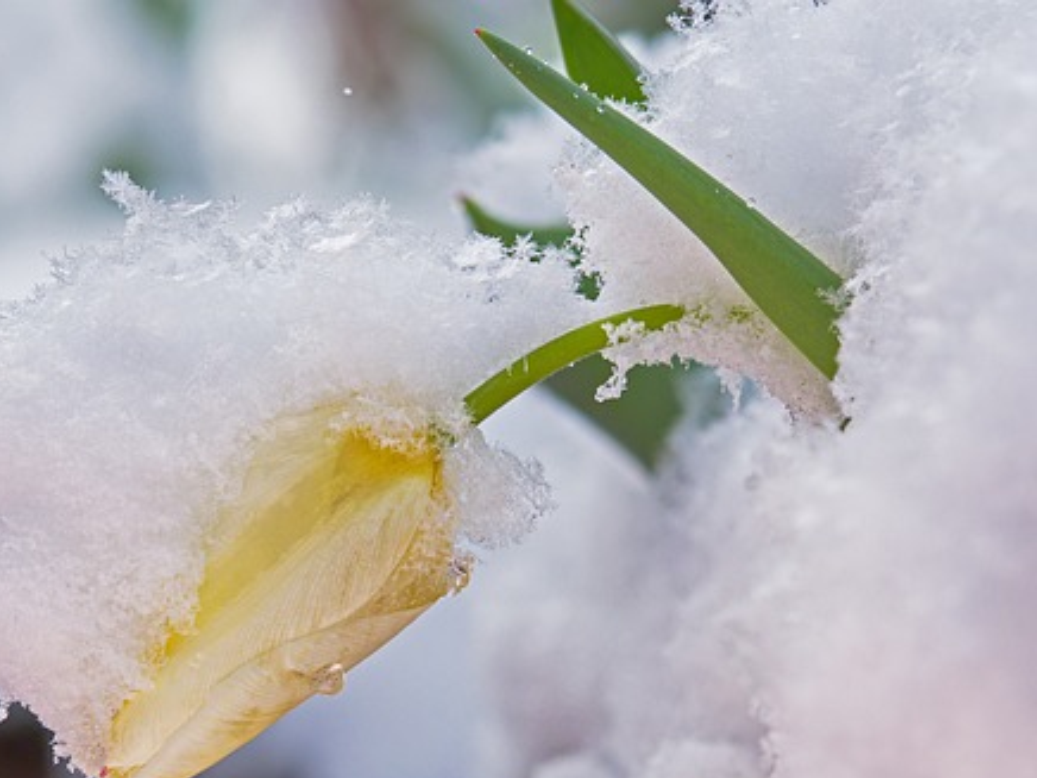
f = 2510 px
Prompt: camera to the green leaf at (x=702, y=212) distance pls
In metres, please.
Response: 0.275 m.

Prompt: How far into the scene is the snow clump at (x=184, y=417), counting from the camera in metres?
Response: 0.269 m.

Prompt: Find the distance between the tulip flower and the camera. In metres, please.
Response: 0.271 m.

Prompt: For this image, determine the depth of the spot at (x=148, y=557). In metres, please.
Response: 0.264 m.

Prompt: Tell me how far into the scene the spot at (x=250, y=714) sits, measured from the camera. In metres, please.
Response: 0.268 m.

